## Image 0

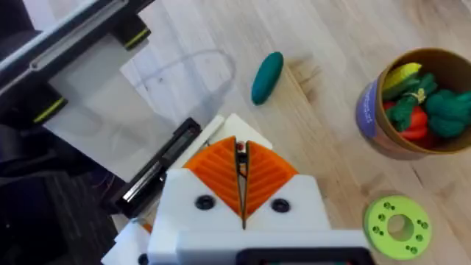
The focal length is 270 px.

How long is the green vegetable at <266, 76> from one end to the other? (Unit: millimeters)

about 92 mm

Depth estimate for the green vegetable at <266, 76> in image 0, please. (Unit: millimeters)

about 414 mm

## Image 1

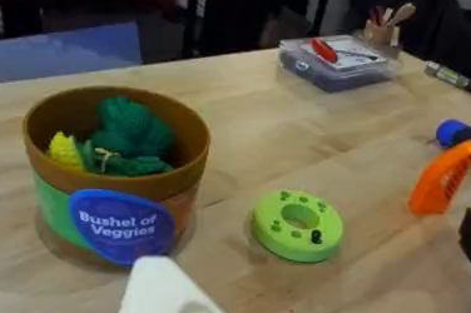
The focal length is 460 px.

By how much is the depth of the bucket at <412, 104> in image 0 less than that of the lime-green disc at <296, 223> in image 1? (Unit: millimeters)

98 mm

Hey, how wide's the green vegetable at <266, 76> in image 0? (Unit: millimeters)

about 33 mm

